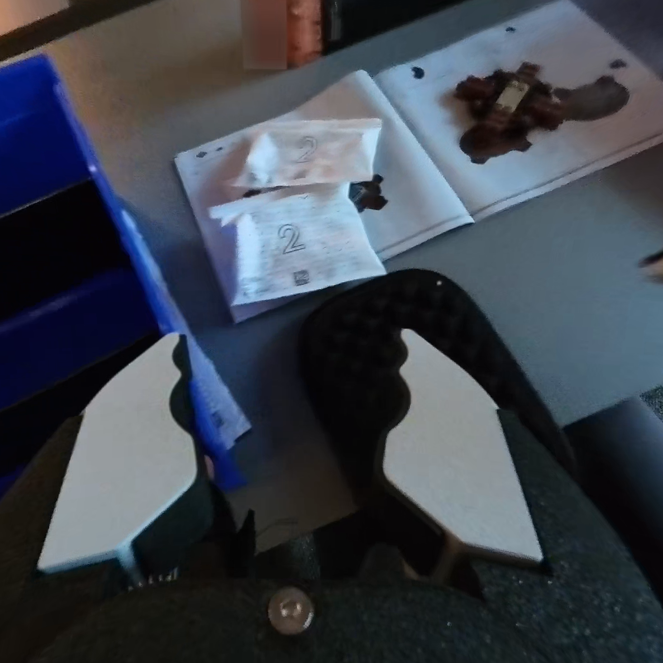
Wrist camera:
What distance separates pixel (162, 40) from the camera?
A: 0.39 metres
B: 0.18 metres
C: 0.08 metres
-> A
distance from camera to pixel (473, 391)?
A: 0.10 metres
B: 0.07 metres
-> A
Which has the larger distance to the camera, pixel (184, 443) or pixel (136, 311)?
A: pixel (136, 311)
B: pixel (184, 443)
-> A
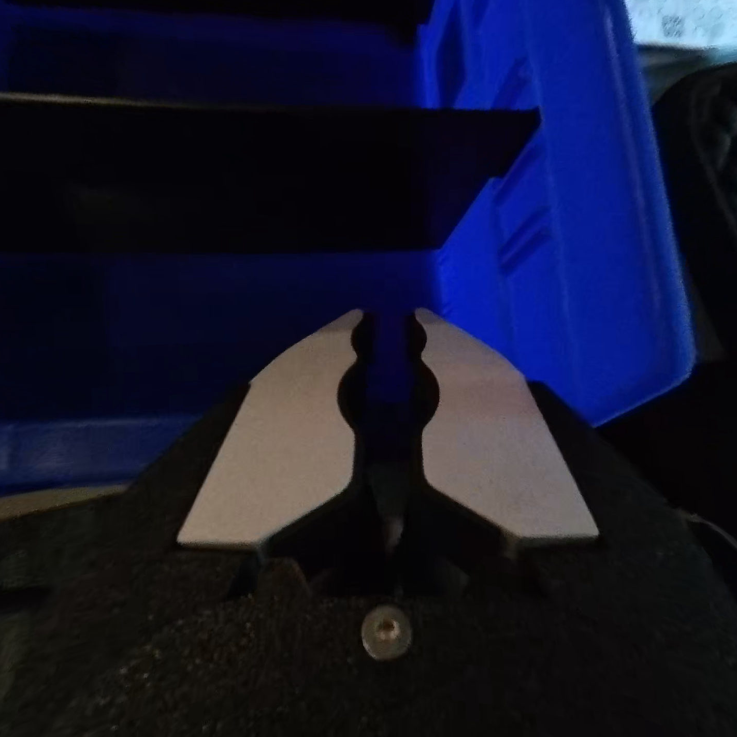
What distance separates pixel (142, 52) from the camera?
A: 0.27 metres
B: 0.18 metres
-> B
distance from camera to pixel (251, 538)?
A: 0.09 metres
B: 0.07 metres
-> B
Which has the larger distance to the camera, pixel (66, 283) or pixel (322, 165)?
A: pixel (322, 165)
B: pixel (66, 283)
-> B
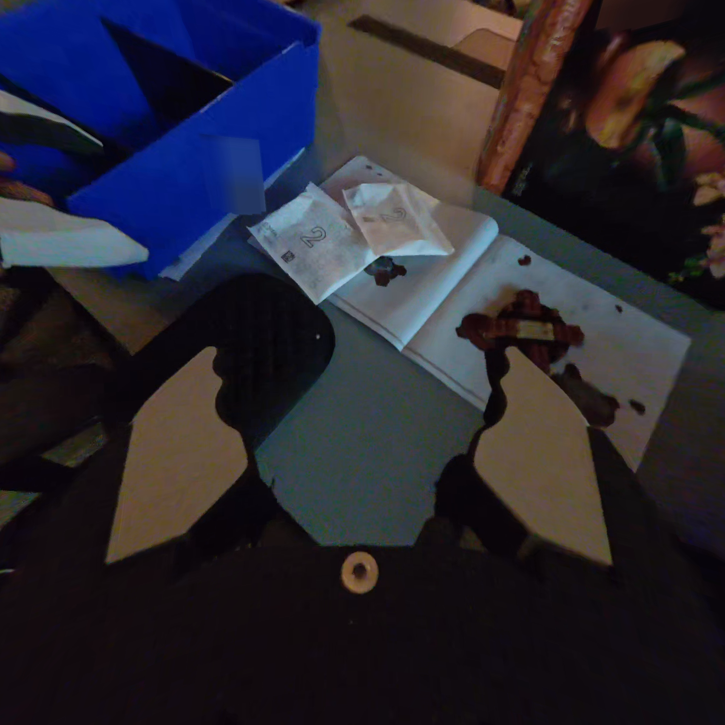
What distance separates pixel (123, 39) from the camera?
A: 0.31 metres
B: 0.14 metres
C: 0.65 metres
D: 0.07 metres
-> A
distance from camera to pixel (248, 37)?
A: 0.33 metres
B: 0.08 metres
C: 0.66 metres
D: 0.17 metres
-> A
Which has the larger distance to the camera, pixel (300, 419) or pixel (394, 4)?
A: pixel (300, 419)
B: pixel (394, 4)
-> B
